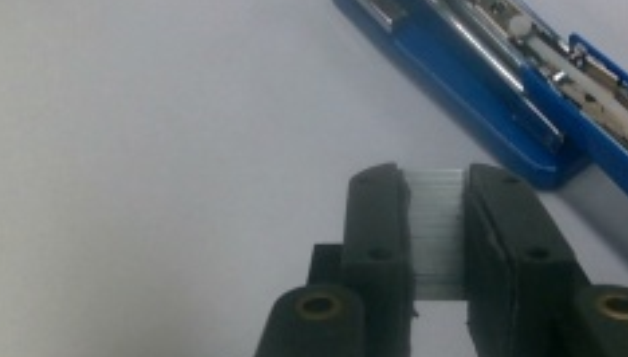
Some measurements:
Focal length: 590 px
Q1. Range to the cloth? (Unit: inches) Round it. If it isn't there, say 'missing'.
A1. missing

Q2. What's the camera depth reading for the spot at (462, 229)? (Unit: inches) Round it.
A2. 4 inches

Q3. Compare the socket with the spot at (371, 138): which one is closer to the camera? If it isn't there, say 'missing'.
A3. missing

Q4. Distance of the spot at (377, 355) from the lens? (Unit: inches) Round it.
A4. 3 inches

